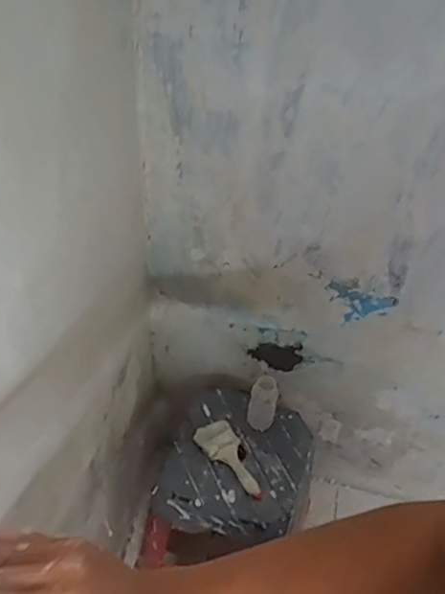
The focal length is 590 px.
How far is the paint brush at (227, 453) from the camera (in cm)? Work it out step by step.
Edges: (199, 427), (261, 498)
True size across the line of sight ~ 18.4 cm
Apparent size = sqrt((261 - 199)**2 + (498 - 427)**2) = 94 px
Distance = focal length * true size / apparent size = 590 * 18.4 / 94 = 115.5 cm
